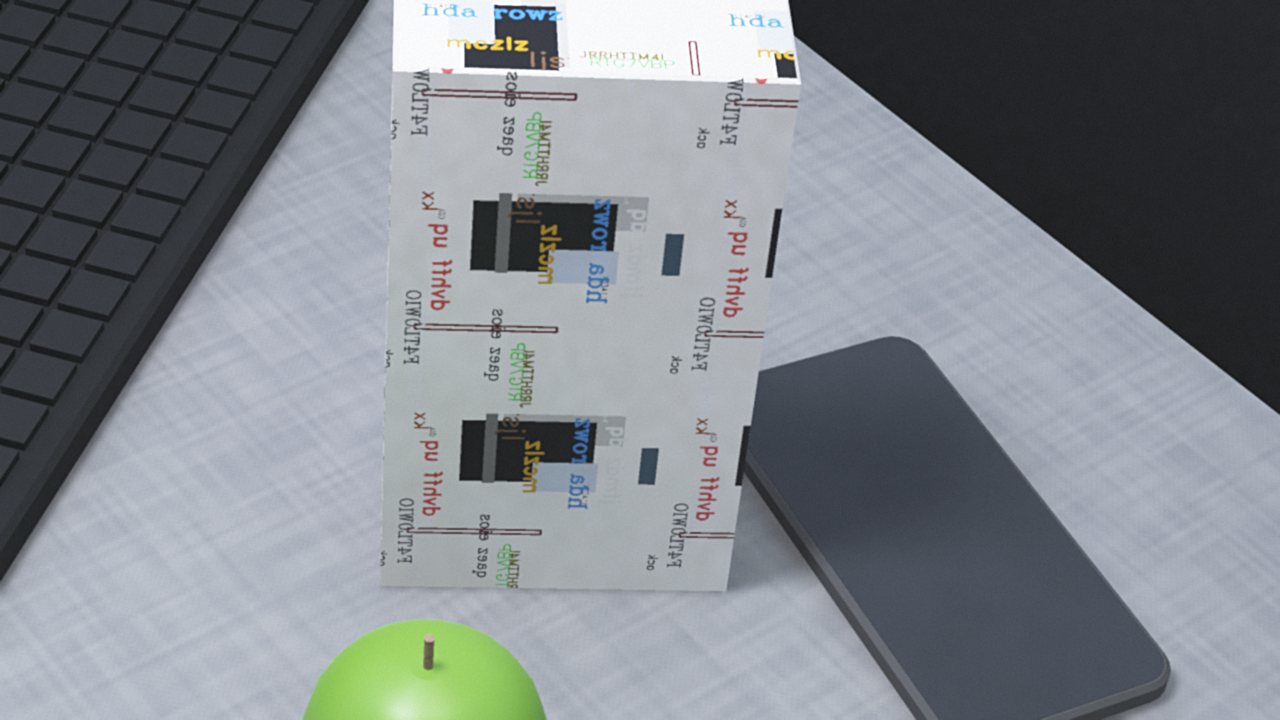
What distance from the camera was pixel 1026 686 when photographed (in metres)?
0.752

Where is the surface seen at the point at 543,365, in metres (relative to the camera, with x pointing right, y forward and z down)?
(-0.025, 0.718, 0.001)

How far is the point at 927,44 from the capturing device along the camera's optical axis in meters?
1.417

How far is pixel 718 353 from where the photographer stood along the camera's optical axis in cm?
71.8

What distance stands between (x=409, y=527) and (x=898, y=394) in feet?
0.534

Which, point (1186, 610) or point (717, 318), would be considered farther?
point (1186, 610)

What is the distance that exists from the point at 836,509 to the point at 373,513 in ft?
0.429

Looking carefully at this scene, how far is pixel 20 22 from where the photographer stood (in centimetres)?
92.0

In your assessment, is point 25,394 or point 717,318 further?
point 25,394

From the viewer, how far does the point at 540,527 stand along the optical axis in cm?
75.8

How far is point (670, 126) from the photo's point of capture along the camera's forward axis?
2.191ft

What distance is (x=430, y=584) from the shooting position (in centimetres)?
77.1

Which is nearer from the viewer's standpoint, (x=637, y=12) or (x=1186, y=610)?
(x=637, y=12)

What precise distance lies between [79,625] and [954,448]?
25.5 cm

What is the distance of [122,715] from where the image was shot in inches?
28.77

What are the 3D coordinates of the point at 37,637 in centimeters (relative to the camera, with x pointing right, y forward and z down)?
(-16.0, 74.8, 7.4)

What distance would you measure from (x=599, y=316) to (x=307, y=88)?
0.250 m
